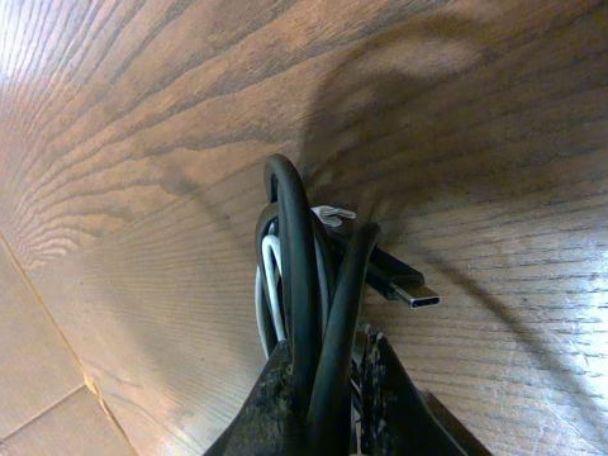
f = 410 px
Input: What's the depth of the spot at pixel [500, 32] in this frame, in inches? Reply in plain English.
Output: Measured from the camera, the spot at pixel [500, 32] is 3.1 inches away.
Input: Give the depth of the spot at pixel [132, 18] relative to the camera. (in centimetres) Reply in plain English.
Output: Along the camera's viewing axis, the spot at pixel [132, 18] is 16.8 centimetres out.
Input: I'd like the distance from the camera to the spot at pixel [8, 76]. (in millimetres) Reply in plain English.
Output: The camera sees the spot at pixel [8, 76] at a depth of 318 millimetres.
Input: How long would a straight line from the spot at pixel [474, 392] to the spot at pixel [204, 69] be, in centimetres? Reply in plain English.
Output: A straight line from the spot at pixel [474, 392] to the spot at pixel [204, 69] would be 14.4 centimetres long.
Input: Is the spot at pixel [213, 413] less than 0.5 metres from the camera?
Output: yes
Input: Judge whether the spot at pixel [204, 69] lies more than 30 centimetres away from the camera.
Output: no
